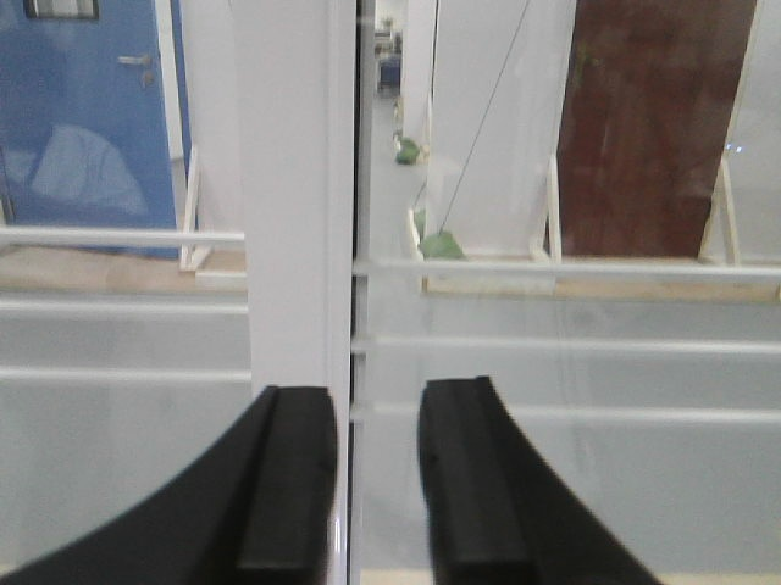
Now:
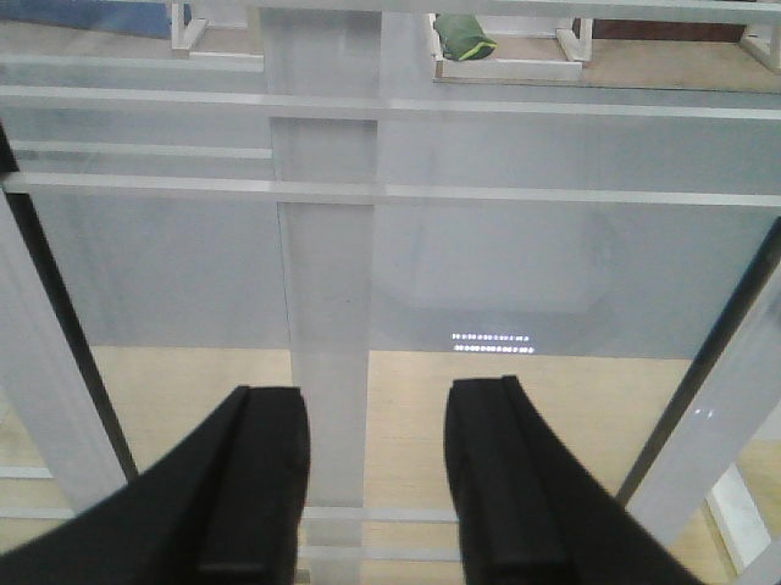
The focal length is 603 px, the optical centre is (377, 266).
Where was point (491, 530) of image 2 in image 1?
on the gripper
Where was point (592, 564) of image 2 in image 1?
on the gripper
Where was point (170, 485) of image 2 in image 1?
on the gripper
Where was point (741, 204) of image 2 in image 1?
[681, 422]
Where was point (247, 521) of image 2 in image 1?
on the gripper
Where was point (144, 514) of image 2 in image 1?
on the gripper
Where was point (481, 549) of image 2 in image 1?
on the gripper
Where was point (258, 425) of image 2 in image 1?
on the gripper
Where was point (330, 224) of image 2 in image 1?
hidden
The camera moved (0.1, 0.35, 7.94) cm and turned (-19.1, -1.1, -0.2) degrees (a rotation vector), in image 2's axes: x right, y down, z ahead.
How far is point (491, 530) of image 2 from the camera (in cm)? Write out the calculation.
Match in image 1: it moves with the camera, so can't triangulate
Estimated depth: about 7.8 cm
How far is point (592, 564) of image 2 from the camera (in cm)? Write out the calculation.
Match in image 1: it moves with the camera, so can't triangulate
Estimated depth: about 7.0 cm
